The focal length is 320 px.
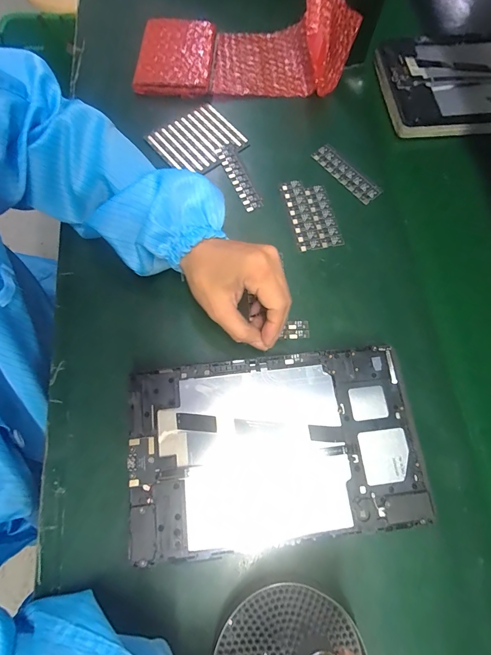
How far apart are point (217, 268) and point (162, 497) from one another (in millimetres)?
189

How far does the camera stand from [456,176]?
41.2cm

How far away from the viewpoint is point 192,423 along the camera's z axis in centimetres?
27.8

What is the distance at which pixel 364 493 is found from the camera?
26.4cm

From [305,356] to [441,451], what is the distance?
15.7 cm

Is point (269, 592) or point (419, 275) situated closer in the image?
point (269, 592)

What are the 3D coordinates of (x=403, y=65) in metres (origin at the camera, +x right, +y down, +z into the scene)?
(0.209, -0.347, 0.430)

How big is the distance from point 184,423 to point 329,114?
1.367ft

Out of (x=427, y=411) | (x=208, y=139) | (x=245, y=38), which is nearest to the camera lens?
(x=427, y=411)

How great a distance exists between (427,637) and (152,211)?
1.333 ft

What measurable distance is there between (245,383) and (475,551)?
0.244m

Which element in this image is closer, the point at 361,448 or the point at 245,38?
the point at 361,448

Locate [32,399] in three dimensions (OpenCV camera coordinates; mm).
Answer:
(-202, 68, 308)

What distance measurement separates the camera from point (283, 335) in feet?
1.082

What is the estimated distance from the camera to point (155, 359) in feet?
1.082

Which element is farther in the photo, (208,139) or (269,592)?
(208,139)

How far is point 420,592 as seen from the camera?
0.267m

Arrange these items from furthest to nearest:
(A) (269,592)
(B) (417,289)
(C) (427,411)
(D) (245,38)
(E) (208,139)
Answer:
(D) (245,38) → (E) (208,139) → (B) (417,289) → (C) (427,411) → (A) (269,592)

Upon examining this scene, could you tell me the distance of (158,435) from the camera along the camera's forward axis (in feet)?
0.896

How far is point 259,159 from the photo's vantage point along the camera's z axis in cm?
40.0

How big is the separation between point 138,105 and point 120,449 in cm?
42.8

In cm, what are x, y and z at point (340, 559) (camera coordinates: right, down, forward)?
(7.9, 19.3, 27.0)

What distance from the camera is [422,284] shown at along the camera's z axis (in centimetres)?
35.7
